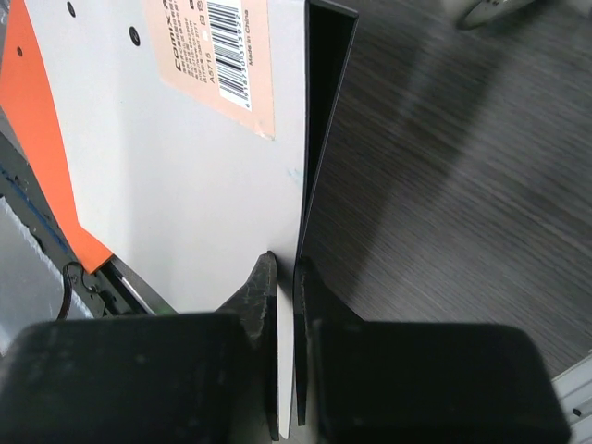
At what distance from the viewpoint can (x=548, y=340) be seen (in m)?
0.03

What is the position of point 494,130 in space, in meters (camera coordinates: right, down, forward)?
(0.091, -0.042, 0.165)

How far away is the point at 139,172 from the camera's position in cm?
21.1

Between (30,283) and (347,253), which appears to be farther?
(30,283)

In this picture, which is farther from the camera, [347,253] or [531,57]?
[347,253]

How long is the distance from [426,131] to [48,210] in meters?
0.48

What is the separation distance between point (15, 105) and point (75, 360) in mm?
478

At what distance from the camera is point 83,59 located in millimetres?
205

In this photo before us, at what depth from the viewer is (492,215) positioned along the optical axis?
0.574ft

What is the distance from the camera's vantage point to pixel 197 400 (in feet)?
0.12

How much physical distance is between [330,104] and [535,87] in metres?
0.10

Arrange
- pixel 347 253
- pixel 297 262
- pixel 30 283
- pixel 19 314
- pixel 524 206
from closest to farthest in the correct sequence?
pixel 297 262 < pixel 524 206 < pixel 347 253 < pixel 30 283 < pixel 19 314

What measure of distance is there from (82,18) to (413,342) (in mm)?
227

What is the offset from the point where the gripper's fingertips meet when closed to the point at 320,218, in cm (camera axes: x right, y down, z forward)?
(1.7, -2.0, 8.2)

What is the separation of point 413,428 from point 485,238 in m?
0.17

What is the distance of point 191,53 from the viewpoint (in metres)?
0.13

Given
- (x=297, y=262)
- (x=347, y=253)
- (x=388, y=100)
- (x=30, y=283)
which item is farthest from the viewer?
(x=30, y=283)

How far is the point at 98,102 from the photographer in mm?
212

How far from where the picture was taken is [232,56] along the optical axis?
4.75 inches

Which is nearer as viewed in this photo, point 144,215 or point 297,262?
point 297,262

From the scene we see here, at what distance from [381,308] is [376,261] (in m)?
0.03

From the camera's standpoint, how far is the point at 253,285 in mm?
107

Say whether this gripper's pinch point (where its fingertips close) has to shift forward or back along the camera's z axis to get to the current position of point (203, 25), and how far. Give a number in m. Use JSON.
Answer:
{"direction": "back", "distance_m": 0.027}

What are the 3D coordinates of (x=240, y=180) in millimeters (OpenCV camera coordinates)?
(-23, -17, 148)

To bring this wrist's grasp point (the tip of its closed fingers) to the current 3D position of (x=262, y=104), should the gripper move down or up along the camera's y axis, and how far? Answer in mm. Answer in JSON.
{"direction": "up", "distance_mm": 58}

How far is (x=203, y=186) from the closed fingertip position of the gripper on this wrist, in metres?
0.06

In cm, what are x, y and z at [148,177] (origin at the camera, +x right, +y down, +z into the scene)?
(-8.5, -2.5, 20.5)
